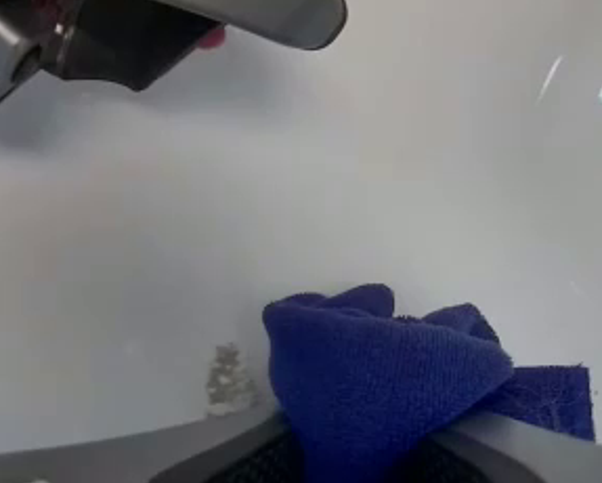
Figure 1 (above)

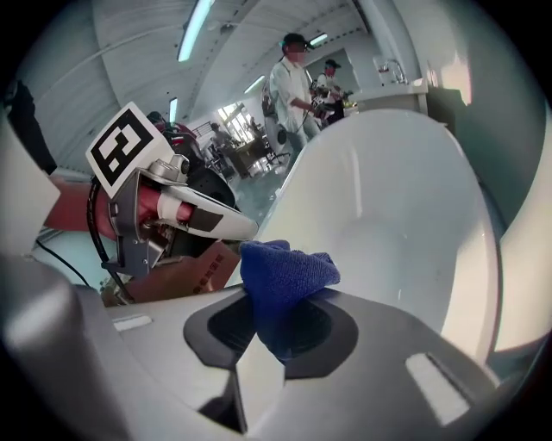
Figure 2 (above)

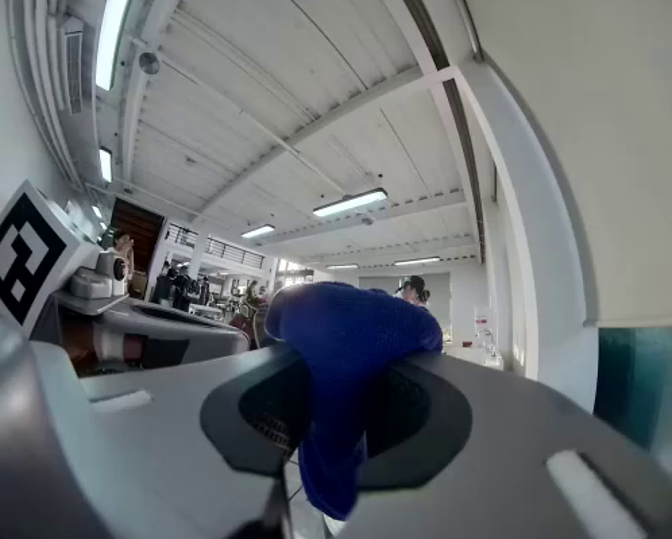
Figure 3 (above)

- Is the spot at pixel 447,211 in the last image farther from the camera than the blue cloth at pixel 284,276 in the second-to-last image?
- yes
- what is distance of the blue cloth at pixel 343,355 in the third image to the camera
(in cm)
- ~8 cm
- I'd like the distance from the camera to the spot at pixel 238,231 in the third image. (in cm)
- ~462 cm
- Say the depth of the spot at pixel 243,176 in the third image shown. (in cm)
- ~254 cm
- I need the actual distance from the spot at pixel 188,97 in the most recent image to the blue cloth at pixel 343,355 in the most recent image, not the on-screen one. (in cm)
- ~262 cm
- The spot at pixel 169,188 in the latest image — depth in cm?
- ~306 cm
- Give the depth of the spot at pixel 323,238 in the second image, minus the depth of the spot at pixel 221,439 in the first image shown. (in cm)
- 62 cm
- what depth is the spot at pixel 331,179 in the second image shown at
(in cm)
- ~71 cm
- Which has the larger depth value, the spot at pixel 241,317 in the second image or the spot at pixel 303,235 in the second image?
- the spot at pixel 303,235 in the second image
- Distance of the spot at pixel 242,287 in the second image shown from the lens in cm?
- ~9 cm
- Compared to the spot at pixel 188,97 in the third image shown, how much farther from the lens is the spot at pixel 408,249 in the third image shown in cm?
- ~337 cm
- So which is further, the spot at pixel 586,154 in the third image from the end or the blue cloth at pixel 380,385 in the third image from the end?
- the spot at pixel 586,154 in the third image from the end
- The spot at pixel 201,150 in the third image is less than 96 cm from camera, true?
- no
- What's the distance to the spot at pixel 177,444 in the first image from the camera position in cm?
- ~7 cm
